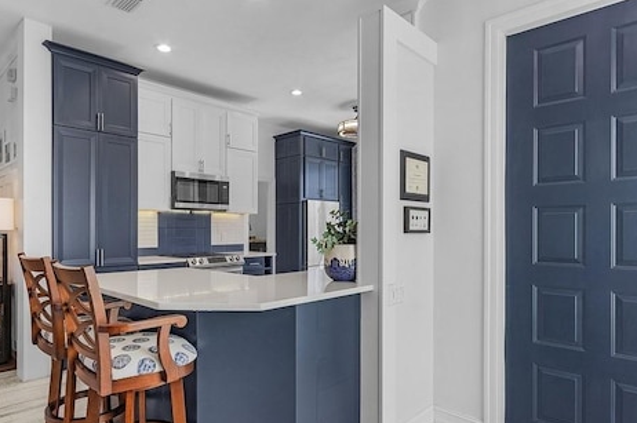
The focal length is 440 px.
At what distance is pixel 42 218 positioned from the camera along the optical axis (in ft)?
11.7

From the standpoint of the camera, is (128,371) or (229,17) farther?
(229,17)

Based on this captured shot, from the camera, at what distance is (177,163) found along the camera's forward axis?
199 inches

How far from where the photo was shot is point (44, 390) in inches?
126

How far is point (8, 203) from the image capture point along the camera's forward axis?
3618 millimetres

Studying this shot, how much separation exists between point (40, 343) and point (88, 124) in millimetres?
2411

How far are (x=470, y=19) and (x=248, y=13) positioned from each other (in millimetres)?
1747

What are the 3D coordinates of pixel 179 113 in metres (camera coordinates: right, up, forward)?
(-1.63, 1.14, 5.11)

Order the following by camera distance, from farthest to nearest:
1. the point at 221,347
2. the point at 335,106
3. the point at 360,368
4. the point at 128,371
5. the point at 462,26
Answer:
the point at 335,106 → the point at 462,26 → the point at 360,368 → the point at 221,347 → the point at 128,371

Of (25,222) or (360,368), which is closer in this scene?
(360,368)

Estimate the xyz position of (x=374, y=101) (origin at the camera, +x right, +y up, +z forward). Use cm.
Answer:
(29, 58, 237)

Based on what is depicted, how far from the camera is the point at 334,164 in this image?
7272 mm

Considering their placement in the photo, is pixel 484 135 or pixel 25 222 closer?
pixel 484 135

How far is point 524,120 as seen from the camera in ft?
8.28

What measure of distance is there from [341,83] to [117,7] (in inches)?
102

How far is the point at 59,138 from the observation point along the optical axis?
12.2 ft

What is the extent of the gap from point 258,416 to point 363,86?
1.76 m

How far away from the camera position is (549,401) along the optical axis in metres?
2.37

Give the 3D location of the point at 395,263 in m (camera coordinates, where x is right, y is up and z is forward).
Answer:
(0.41, -0.29, 2.41)

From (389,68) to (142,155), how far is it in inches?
129

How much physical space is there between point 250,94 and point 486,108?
3615mm

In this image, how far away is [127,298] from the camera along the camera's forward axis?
193cm

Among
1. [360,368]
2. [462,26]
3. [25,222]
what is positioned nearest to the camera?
[360,368]
